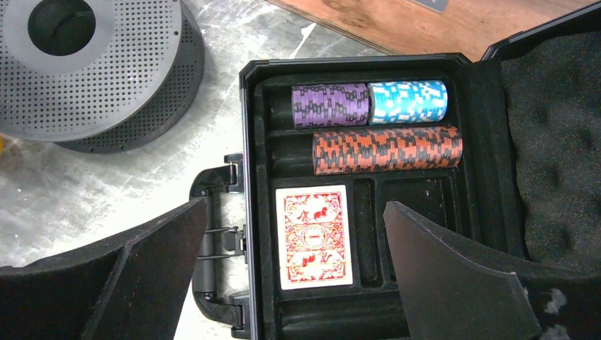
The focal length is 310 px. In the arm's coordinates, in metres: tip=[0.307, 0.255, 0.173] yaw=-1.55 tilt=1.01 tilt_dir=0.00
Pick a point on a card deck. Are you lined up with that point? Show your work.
Card deck: at (314, 237)
Going straight down, the gripper lands at: (297, 209)
Error right in the image ≈ 0.015 m
Error up in the image ≈ -0.025 m
Image right, in the arm's axes = (cos(yaw), sin(yaw)) = (cos(-1.55), sin(-1.55)) = (0.021, -1.000)
Image up, in the arm's axes = (-sin(yaw), cos(yaw)) = (1.000, 0.021)
Move = error right × image right + error up × image up = 0.015 × (0.021, -1.000) + (-0.025) × (1.000, 0.021) = (-0.025, -0.016) m
Goal = tip + move = (0.307, 0.255) + (-0.025, -0.016) = (0.282, 0.239) m
Distance to move = √((-0.025)² + (-0.016)²) = 0.030 m
Lined up (within 0.02 m)? 0.030 ≥ 0.02, so no
